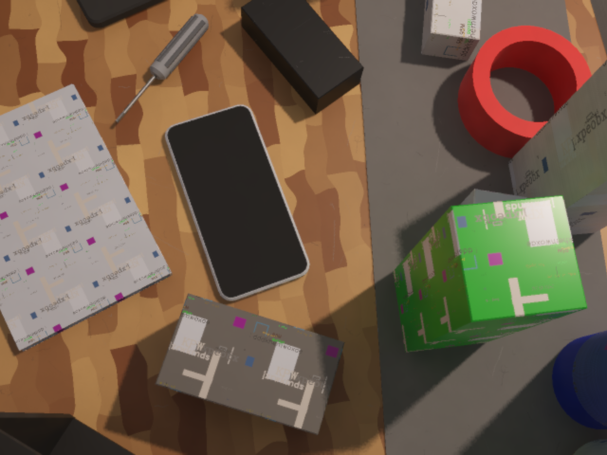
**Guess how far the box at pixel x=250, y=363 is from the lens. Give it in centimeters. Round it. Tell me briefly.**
It's 50 centimeters away.

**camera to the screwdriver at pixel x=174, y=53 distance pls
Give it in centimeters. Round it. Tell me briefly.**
Close to 62 centimeters.

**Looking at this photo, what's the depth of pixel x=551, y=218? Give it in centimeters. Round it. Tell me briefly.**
That's 41 centimeters.

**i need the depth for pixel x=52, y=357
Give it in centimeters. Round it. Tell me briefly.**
Estimated at 56 centimeters.

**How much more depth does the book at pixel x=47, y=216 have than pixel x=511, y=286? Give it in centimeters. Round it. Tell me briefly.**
The gap is 18 centimeters.

